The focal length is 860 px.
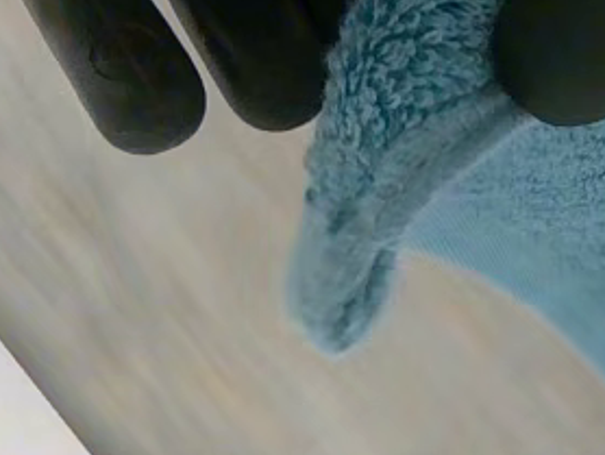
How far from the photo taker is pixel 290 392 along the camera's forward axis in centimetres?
61.0

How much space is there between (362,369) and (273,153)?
0.161 m

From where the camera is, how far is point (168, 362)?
0.619 meters

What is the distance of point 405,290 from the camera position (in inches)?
23.23

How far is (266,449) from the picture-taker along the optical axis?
617 mm

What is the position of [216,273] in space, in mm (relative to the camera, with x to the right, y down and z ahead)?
(-58, 30, 606)

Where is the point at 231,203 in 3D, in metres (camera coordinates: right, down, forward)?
(-0.048, -0.018, 0.599)

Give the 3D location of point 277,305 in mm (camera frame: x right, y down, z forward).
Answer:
(-16, 53, 603)

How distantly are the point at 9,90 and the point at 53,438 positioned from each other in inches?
9.39

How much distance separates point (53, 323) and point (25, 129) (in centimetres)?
13.8

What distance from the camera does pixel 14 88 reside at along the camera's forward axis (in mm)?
609

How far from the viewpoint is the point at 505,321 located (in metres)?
0.584

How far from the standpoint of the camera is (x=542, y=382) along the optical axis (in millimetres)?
586

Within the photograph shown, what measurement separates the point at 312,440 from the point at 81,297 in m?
0.190

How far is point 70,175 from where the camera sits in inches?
24.08

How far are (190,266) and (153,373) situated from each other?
3.14 inches

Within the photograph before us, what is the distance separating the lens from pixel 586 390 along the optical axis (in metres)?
0.583
